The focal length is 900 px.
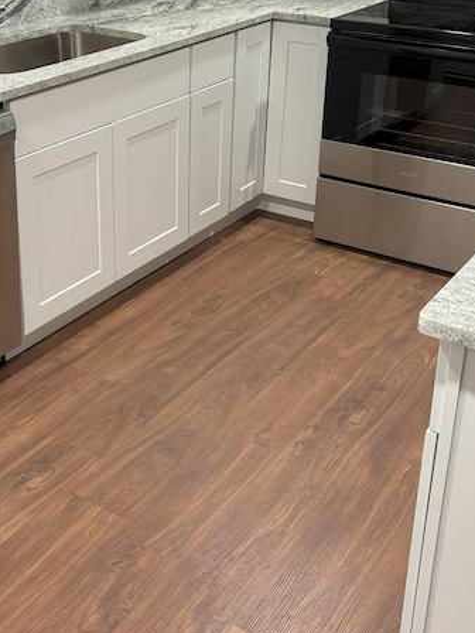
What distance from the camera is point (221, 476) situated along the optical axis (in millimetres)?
2420

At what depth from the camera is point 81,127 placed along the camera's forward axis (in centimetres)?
272

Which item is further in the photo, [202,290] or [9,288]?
[202,290]

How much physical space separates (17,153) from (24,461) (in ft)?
2.80

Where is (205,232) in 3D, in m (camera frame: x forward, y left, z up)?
(3.64, 0.13, 0.34)

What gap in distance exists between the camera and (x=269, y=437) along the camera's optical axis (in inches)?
101

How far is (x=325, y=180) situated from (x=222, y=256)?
523mm

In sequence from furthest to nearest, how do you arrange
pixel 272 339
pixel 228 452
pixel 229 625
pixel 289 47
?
pixel 289 47 > pixel 272 339 > pixel 228 452 > pixel 229 625

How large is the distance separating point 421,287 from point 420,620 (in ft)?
6.54

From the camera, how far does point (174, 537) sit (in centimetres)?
222

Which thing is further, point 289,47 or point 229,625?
point 289,47

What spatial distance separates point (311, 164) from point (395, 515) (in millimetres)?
1781

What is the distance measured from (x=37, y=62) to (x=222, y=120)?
2.49 ft

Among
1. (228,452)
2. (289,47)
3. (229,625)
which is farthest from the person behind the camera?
(289,47)

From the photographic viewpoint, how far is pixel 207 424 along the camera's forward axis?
2.60 meters

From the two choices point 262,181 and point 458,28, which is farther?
point 262,181

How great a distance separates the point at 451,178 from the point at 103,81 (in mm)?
1376

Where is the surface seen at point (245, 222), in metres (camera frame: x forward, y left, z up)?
(3.92, -0.03, 0.41)

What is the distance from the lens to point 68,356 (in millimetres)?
2878

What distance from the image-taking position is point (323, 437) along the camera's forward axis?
258cm

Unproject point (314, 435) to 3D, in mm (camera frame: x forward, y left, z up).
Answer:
(2581, -212, -327)

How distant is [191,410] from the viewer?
266 cm

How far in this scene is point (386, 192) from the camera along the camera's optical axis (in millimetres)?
3498
